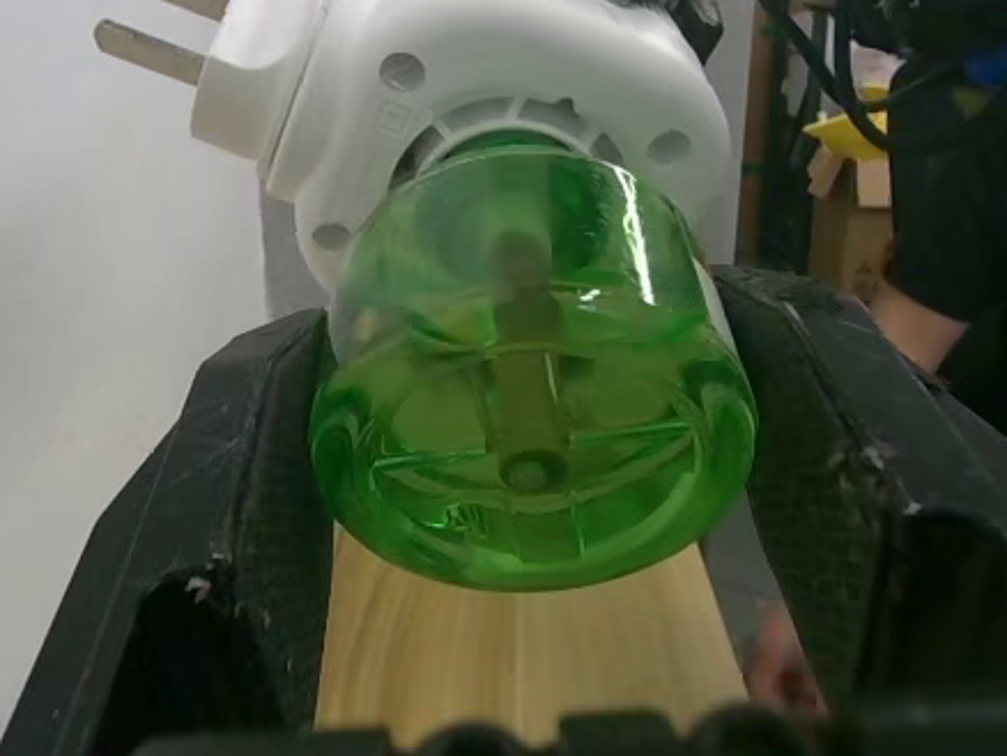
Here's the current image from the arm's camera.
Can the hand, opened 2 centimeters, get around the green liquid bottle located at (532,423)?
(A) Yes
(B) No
B
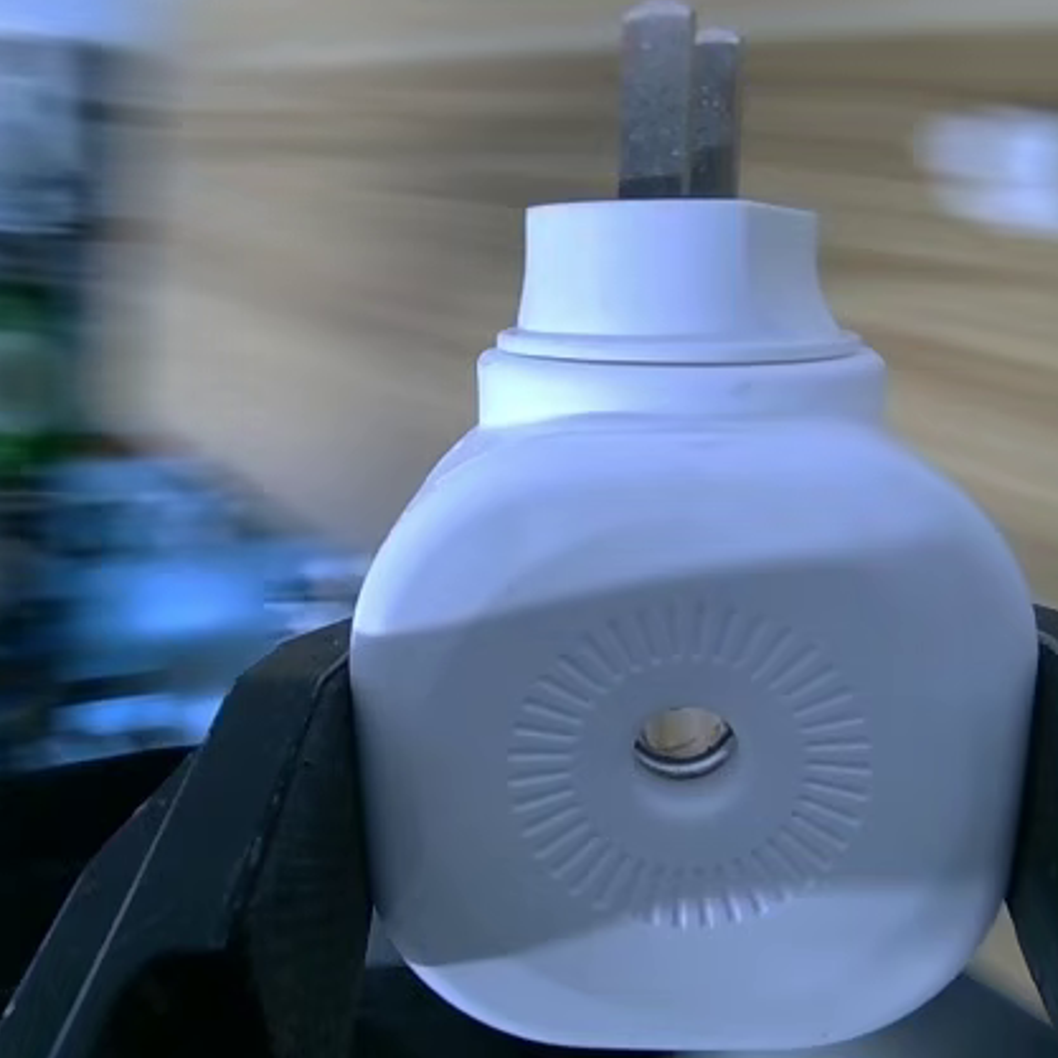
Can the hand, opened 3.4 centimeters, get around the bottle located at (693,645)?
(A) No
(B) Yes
A
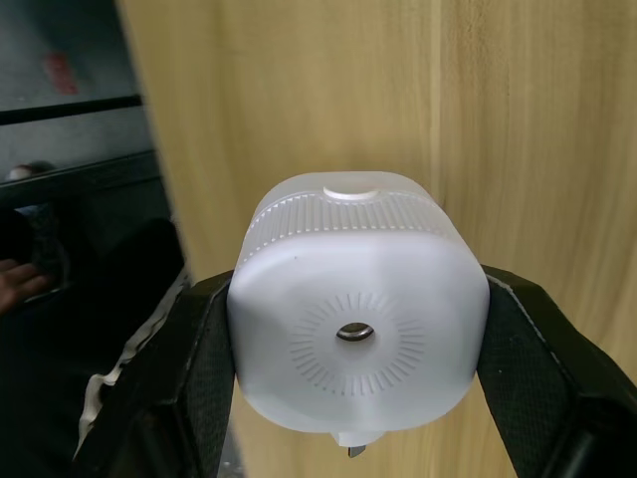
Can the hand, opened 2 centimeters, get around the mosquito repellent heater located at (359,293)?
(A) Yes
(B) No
B
